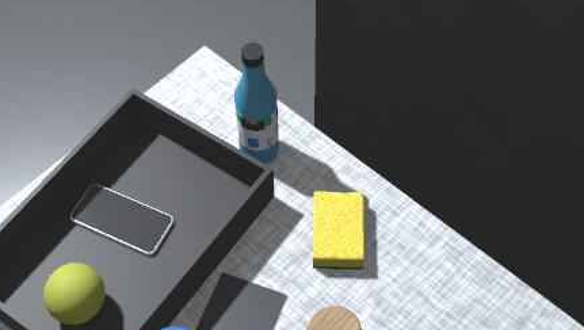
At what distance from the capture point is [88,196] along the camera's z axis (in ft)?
4.532

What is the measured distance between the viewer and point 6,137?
2.296 meters

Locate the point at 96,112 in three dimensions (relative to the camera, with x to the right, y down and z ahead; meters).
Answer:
(-0.489, -0.131, 2.334)

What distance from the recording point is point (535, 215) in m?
1.724

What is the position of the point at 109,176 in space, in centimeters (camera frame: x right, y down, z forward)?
(-27.6, 1.8, 141.0)

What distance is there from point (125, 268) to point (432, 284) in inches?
16.84

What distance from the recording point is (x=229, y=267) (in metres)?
1.329

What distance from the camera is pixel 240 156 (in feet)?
4.407

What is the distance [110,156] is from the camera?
1.431m

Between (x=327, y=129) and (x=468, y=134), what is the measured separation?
0.442 metres

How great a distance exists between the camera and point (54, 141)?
7.505 ft

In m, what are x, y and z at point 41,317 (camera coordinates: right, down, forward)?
(-0.346, 0.211, 1.285)

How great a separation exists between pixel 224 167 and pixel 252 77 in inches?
7.36

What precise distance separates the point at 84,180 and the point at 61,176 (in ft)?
0.213

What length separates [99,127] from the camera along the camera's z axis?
1372 millimetres

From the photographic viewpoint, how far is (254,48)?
49.12 inches
